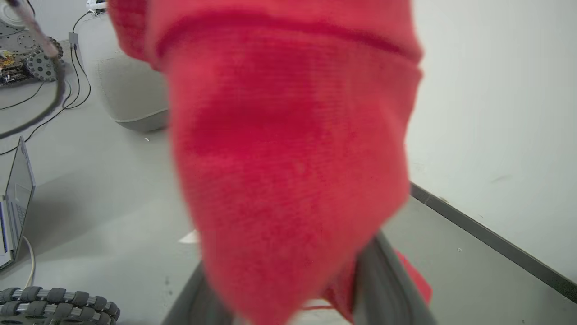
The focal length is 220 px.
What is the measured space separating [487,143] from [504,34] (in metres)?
0.20

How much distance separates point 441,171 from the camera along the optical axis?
537 mm

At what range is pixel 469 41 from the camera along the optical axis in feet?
1.28

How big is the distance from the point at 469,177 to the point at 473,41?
28.6 centimetres

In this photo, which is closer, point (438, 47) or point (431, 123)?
point (438, 47)

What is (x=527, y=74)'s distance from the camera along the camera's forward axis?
13.65 inches

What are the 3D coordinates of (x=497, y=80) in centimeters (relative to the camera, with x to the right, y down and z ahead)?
(37.6, -14.4, 38.3)

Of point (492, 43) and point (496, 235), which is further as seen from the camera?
point (496, 235)

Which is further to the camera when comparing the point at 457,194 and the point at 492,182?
the point at 457,194

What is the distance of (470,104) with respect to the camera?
1.423 ft

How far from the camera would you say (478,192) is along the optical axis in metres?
0.49

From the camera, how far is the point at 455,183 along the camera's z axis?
0.52 m

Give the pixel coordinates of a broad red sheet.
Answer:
[288,158]

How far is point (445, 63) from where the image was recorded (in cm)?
43.4

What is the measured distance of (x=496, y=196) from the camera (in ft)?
1.51

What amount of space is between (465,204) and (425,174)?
0.360 ft

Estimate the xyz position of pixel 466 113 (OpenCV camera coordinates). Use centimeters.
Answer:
(36.6, -9.6, 44.6)

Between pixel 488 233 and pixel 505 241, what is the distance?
0.03m
